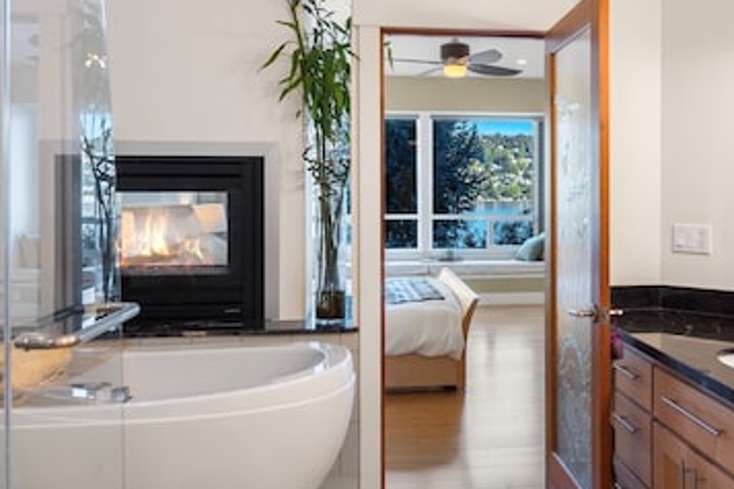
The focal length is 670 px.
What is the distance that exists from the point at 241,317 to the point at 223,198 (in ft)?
2.02

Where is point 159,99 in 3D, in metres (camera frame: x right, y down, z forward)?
(-1.03, -0.74, 3.57)

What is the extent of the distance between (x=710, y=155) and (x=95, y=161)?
2.28m

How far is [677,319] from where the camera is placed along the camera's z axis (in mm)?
2639

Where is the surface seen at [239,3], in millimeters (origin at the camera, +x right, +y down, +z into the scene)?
(-642, -1246, 3511)

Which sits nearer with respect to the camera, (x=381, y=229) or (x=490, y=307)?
(x=381, y=229)

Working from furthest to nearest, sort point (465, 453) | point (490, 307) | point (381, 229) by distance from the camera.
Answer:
point (490, 307) > point (465, 453) > point (381, 229)

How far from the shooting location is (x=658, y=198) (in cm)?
284

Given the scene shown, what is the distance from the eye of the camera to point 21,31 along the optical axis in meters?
1.56

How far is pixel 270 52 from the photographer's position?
3.54m

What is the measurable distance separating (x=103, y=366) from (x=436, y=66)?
5028mm

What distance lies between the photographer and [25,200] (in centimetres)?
161

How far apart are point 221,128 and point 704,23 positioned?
94.0 inches

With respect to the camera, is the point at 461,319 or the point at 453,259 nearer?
the point at 461,319

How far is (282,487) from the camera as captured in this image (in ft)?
8.33

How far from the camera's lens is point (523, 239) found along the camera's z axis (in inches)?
322

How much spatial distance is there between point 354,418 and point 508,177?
5.51 m

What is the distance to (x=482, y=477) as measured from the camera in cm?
330

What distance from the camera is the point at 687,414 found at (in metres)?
1.94

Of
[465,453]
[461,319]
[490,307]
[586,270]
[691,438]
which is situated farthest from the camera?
[490,307]

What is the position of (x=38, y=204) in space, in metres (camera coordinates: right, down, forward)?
(-0.73, -0.10, 1.68)

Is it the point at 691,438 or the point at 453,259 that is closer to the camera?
the point at 691,438

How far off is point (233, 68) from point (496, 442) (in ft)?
7.99
